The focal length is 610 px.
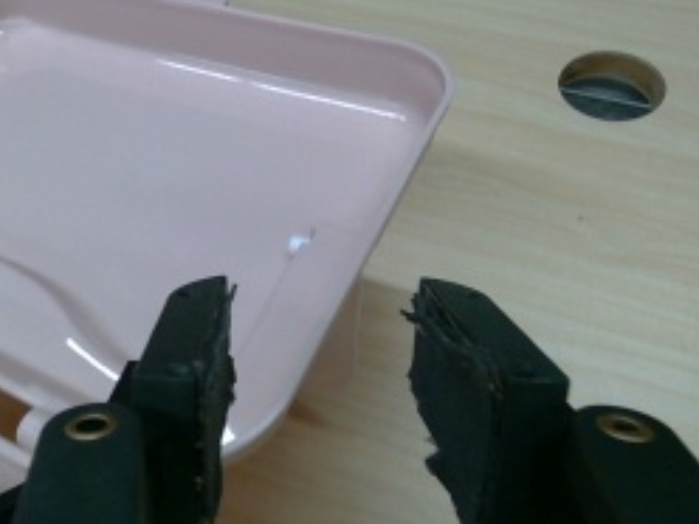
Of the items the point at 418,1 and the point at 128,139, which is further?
the point at 418,1

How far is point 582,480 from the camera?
2.59 inches

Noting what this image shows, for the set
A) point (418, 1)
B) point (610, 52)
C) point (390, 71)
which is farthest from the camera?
point (418, 1)

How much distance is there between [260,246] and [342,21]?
23.2 cm

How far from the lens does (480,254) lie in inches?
11.17

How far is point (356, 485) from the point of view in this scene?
233mm

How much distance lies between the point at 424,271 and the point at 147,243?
0.132 metres

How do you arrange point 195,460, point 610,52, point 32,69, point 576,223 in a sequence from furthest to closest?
point 610,52, point 576,223, point 32,69, point 195,460

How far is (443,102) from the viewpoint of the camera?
0.647ft

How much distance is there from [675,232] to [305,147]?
172 mm

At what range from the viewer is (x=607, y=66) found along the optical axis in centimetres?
34.7

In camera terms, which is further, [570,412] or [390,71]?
[390,71]

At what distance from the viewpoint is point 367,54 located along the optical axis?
214 millimetres

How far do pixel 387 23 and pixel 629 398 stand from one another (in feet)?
0.797

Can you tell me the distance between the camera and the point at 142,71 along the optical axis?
0.241 metres

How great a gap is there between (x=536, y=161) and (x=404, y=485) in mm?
167

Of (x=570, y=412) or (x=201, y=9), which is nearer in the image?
(x=570, y=412)

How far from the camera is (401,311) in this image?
0.886 feet

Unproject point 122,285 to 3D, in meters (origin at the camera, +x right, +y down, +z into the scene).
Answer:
(-0.070, 0.007, 0.183)

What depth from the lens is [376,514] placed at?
227mm

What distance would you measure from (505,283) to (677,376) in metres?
0.072

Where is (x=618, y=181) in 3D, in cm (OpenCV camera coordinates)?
(12.2, -3.6, 30.0)

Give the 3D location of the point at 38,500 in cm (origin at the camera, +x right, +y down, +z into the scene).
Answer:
(-2.9, 2.2, 5.4)
